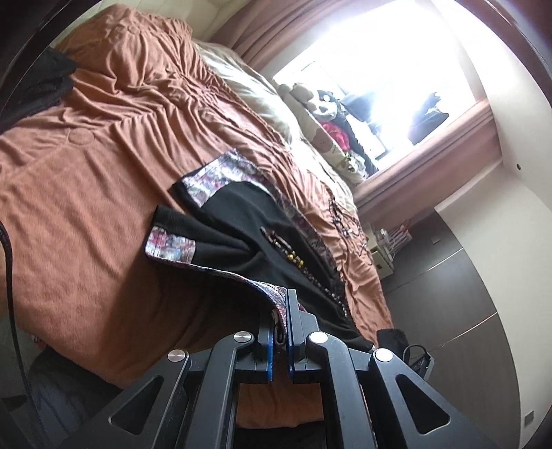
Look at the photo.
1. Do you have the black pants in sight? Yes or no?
Yes
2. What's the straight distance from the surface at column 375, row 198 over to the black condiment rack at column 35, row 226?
No black condiment rack in view
